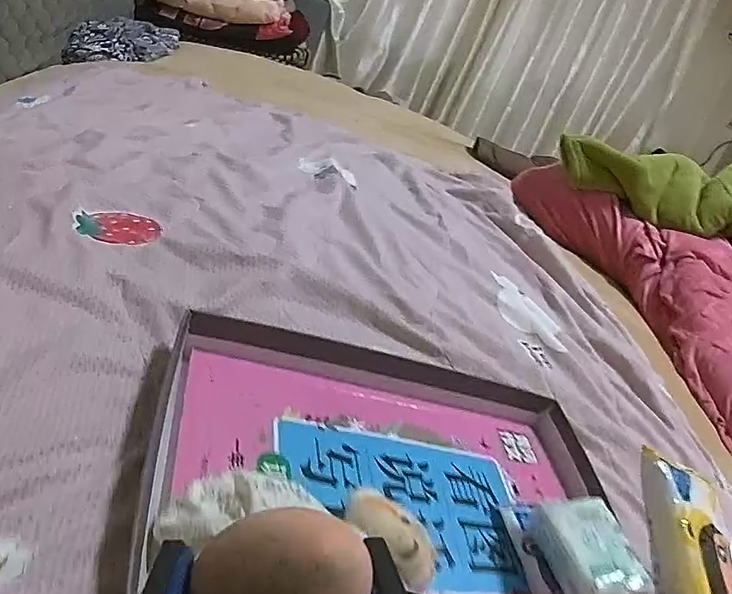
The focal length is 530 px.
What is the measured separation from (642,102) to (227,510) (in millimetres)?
3385

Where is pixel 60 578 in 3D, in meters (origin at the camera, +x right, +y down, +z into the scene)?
(-0.127, 0.114, 0.168)

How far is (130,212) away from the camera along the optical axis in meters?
0.43

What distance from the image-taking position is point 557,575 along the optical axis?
252mm

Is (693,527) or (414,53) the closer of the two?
(693,527)

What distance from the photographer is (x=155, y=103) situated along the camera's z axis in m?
0.69

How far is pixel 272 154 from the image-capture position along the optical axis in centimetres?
67.1

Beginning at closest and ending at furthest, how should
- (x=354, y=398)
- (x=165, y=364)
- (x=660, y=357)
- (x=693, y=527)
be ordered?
(x=693, y=527) → (x=165, y=364) → (x=354, y=398) → (x=660, y=357)

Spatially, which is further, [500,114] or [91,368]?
[500,114]

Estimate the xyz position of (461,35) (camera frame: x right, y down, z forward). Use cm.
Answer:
(53.5, -138.6, 249.2)

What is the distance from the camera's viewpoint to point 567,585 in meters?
0.24

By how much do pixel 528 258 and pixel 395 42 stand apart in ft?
7.19

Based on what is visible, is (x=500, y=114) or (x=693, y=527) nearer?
(x=693, y=527)

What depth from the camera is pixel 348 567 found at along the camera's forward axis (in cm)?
8.8

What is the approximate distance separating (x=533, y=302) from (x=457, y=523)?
15.62 inches

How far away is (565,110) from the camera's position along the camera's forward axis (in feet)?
9.11

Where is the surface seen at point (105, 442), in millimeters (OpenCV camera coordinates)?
(-134, 72, 240)

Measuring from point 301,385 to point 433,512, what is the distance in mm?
121

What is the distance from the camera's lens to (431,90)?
266.4cm

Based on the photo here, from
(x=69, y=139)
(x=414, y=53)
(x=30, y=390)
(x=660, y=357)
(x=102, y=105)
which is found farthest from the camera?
(x=414, y=53)

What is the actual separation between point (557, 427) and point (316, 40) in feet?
8.11

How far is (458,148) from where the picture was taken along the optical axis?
1.41m

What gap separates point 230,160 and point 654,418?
576 mm
